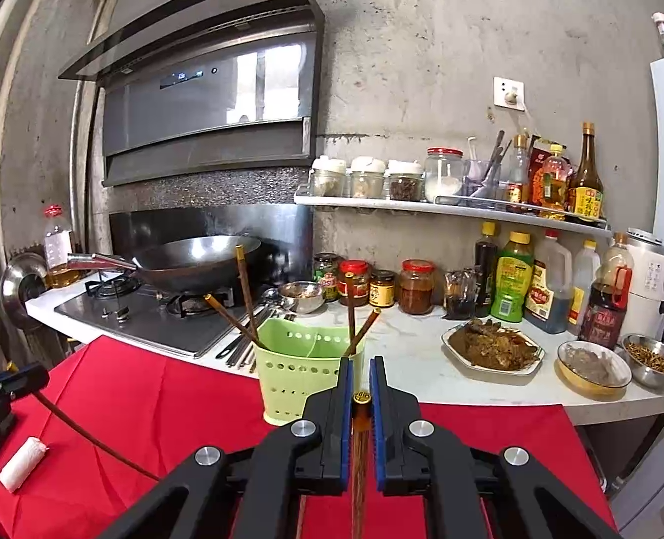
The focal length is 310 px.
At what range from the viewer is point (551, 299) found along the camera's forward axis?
24.95 inches

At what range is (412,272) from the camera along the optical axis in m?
0.75

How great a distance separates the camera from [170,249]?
0.85 m

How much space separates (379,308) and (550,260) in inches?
19.02

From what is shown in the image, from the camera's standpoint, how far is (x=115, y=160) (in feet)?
3.12

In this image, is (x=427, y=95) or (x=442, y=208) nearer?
(x=442, y=208)

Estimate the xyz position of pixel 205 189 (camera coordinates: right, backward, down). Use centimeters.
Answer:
(-41.2, -92.3, -26.3)

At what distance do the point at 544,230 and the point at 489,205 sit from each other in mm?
205

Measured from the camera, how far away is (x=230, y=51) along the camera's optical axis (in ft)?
2.33

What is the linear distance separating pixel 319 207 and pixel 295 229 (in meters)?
0.10

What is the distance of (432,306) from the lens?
83.1cm

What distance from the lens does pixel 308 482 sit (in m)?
0.06

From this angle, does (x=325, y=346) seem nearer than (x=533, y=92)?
Yes

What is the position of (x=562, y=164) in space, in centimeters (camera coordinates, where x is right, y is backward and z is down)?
(56.0, -57.3, -27.6)

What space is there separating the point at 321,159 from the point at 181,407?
0.60 meters

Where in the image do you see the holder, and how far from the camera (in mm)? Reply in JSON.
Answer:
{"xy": [301, 371], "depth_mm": 363}

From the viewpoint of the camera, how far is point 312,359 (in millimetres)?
354

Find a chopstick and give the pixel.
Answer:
(359, 481)

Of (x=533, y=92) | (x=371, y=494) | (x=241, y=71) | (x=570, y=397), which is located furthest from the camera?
(x=241, y=71)
